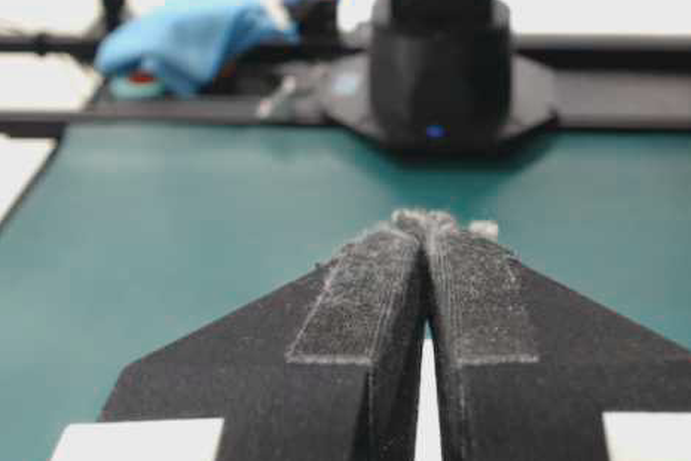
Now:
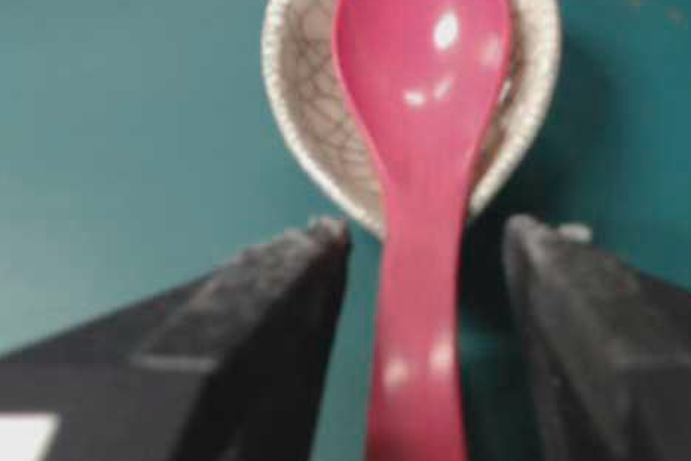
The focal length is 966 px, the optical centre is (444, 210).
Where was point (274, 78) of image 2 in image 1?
out of view
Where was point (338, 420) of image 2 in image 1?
out of view
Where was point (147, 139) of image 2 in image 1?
out of view
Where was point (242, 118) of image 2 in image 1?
out of view
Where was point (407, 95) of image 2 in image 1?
out of view
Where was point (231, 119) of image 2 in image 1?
out of view
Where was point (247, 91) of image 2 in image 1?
out of view
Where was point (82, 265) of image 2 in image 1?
out of view
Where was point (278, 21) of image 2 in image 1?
out of view
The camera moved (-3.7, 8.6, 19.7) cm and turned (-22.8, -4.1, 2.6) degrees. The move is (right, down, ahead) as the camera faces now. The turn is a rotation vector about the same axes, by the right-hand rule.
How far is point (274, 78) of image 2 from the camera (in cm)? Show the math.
Same point in image 1: out of view, so can't triangulate
Estimated depth ≈ 20.1 cm
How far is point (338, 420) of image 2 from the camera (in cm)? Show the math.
Same point in image 1: out of view, so can't triangulate
Estimated depth ≈ 18.5 cm
